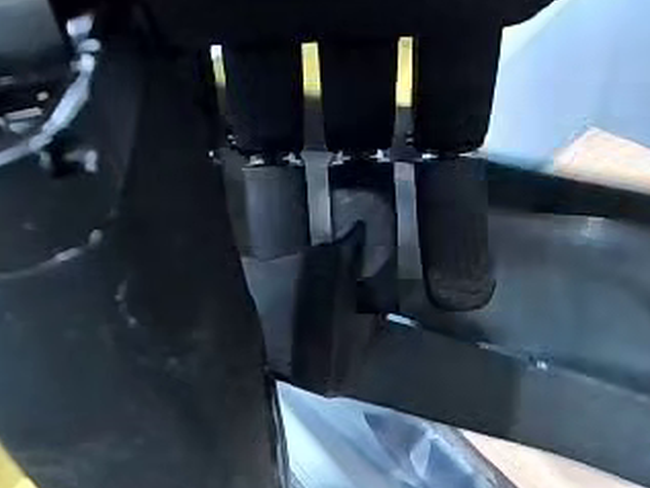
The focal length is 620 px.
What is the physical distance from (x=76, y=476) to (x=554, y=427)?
93 mm

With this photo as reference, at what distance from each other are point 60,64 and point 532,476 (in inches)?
16.63

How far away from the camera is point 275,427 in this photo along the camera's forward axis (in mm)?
85

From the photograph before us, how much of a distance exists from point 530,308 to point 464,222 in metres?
0.032

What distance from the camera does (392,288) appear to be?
0.108 m

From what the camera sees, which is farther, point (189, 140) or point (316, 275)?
point (316, 275)

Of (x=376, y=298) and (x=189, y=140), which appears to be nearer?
(x=189, y=140)

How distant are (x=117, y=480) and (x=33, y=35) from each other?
0.047 metres

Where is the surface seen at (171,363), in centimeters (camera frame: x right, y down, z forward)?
(-1.6, 1.2, 6.2)

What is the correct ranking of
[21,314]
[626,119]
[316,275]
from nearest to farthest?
[21,314]
[316,275]
[626,119]

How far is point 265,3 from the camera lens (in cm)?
6.2

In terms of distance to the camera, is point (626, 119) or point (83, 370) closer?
point (83, 370)

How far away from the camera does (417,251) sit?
4.20 inches

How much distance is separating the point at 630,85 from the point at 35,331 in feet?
1.625

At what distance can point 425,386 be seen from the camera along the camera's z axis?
4.60 inches

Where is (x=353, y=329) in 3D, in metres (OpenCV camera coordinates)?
(0.005, 0.015, 0.106)

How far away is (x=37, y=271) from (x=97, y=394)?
1.6 centimetres

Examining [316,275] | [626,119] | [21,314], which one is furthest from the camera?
[626,119]

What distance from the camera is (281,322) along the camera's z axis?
0.327 ft

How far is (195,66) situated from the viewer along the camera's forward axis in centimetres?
7.0

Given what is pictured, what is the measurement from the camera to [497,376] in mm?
119

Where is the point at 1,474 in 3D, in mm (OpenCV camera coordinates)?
(-337, 240, 618)

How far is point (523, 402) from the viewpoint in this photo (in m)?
0.121
